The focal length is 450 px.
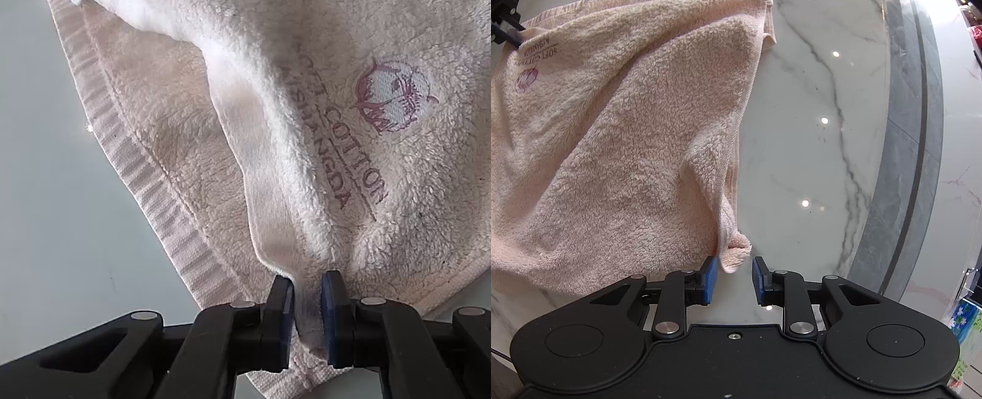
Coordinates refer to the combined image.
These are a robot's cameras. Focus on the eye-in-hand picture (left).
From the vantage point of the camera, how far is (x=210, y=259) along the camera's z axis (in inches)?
6.48

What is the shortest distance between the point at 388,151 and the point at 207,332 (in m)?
0.103

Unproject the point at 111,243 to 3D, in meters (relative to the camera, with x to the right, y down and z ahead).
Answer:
(-0.055, 0.018, 0.179)

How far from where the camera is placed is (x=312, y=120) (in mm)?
167

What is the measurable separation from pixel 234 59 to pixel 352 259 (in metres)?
0.088

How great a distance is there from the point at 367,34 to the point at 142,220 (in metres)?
0.122

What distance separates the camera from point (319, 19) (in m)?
0.184

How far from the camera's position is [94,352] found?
0.272 ft

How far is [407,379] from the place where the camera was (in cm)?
6.7

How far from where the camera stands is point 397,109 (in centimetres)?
16.5

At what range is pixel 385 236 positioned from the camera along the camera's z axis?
0.150 metres

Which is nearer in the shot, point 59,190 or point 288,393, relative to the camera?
point 288,393

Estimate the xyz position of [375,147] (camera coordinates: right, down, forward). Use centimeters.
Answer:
(4.8, -1.9, 16.2)

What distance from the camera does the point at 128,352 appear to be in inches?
3.15

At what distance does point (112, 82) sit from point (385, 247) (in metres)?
0.139

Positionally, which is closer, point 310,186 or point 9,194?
point 310,186

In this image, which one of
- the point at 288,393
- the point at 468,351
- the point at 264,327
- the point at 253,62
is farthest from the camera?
the point at 253,62
